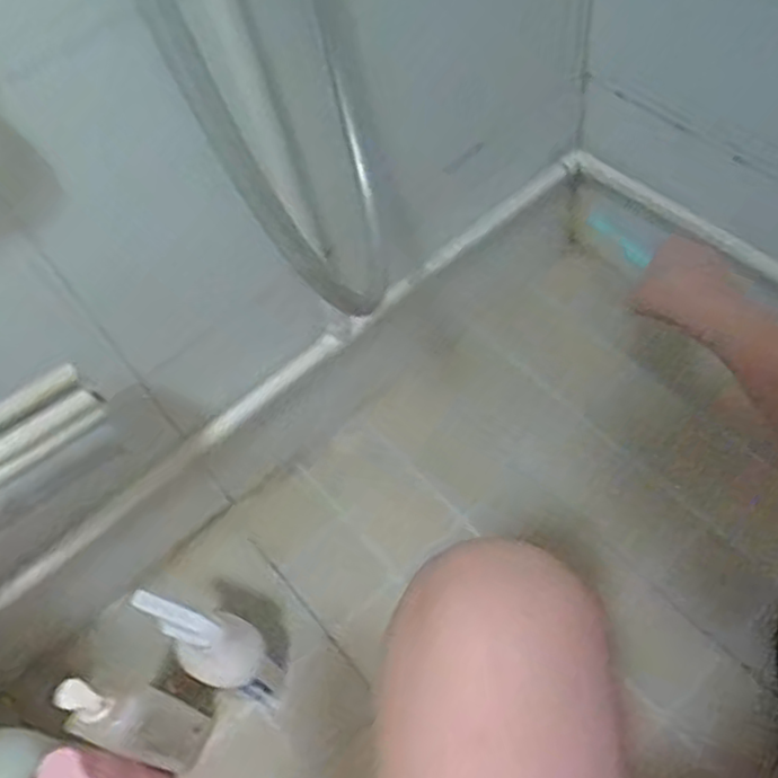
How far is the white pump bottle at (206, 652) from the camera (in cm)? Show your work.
Endpoints: (134, 592), (277, 700)
Actual size ≈ 17.8 cm
Apparent size = √((277 − 134)² + (700 − 592)²) = 179 px
Focal length ≈ 790 px
Depth = focal length × actual size ÷ apparent size = 790 × 17.8 ÷ 179 = 78.6 cm
